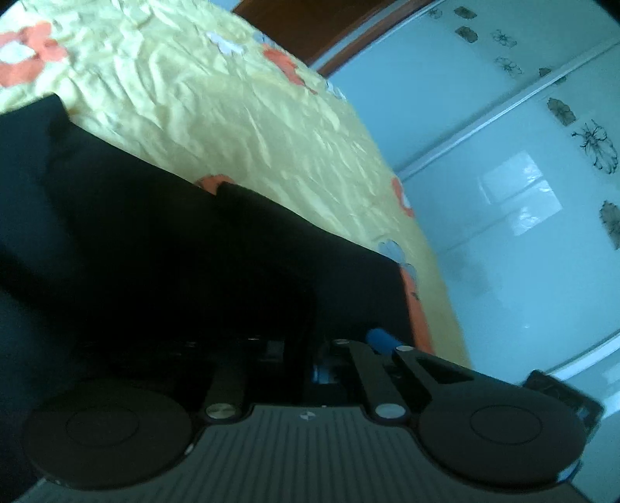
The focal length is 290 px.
- Estimate how far from the lens the black pants at (162, 247) is. Give it in inches.
- around 4.8in
- From the camera, how far is point (446, 250)? Give it in inches.
- around 30.3in
- between point (252, 135) and point (387, 224) which is further from camera
- point (387, 224)
- What's the distance to point (349, 203) from the camera position? Give it in inches.
- around 12.8in
- Estimate the distance between the camera and point (176, 117). Give it in inches.
- around 6.9in
- So how far is point (203, 125) from the black pants at (162, 247)? Give it in inches.
- around 4.8in
- Taking depth into account, what's the distance between point (176, 117) and point (446, 250)? Give it in inches.
- around 30.6in
- Point (151, 392) is how far from the camera? Give it in inches.
- around 2.4in
